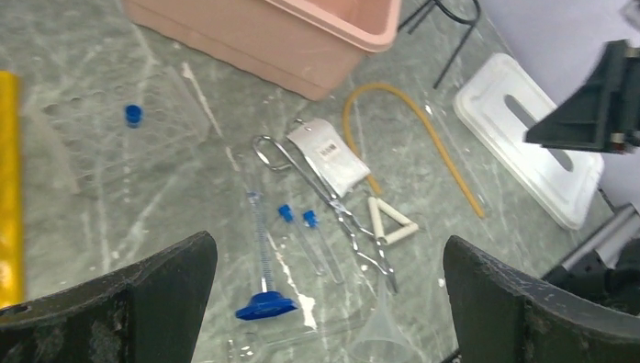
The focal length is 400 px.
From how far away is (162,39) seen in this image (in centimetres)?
46.3

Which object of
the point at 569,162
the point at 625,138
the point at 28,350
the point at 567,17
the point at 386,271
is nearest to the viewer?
the point at 28,350

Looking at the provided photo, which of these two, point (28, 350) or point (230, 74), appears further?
point (230, 74)

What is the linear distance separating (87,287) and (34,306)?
13 mm

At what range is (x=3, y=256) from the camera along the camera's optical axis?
0.32 m

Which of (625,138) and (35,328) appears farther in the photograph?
(625,138)

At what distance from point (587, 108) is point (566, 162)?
1.003ft

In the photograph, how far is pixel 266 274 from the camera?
0.40 metres

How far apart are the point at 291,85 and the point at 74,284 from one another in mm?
302

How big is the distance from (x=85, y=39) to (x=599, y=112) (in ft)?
1.73

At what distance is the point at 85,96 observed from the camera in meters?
0.40

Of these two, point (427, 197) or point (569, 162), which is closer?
point (427, 197)

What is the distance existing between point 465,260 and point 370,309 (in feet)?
1.08

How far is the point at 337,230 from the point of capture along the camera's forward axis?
451 mm

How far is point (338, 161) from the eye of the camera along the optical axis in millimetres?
475

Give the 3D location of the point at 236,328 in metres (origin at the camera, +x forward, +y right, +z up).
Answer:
(0.370, -0.077, -0.137)

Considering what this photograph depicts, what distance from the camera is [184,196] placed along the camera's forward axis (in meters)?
0.40

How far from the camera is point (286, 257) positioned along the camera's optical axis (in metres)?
0.41

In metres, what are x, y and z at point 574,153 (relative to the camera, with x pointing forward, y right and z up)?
(0.669, 0.449, 0.049)

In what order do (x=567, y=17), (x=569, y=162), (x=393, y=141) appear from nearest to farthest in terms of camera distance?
(x=393, y=141) < (x=569, y=162) < (x=567, y=17)

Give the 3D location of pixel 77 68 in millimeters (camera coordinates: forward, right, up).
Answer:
(412, -242, 113)

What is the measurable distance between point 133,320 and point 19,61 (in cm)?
41.2

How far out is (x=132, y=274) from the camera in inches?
3.98
